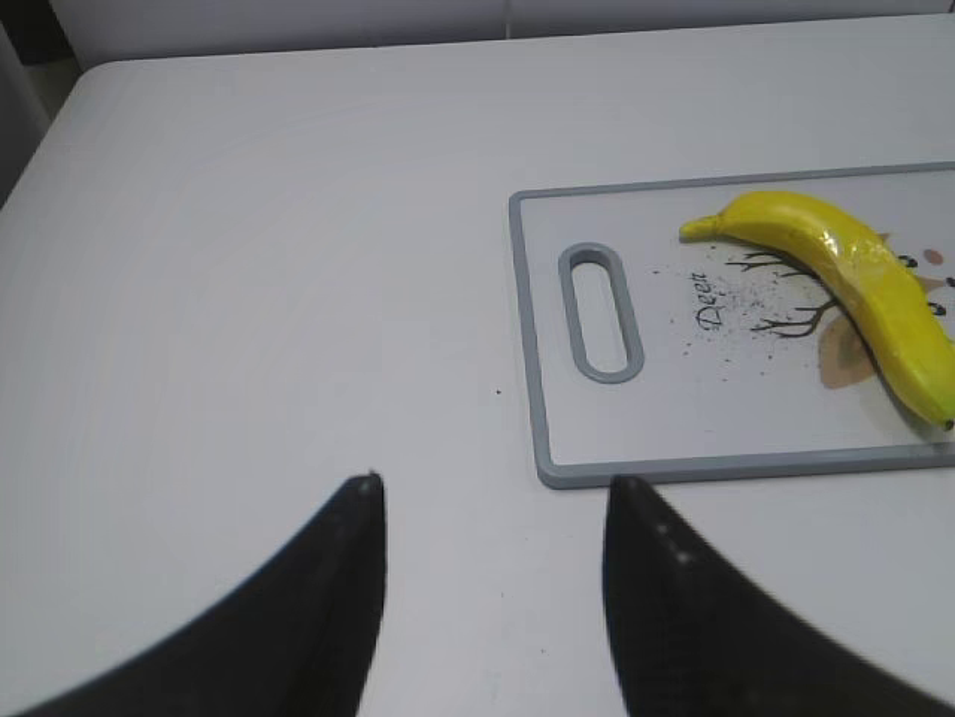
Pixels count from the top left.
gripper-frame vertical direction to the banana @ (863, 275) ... down
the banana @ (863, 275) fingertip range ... 0.367 meters
